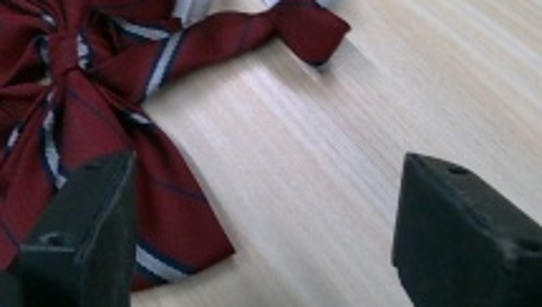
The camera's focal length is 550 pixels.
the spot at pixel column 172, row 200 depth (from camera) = 5.3 inches
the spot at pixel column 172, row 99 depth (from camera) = 6.1 inches
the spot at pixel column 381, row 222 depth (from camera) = 5.6 inches
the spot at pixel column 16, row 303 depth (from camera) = 2.3 inches
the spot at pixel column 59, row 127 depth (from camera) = 5.7 inches
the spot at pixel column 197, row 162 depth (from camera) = 5.8 inches
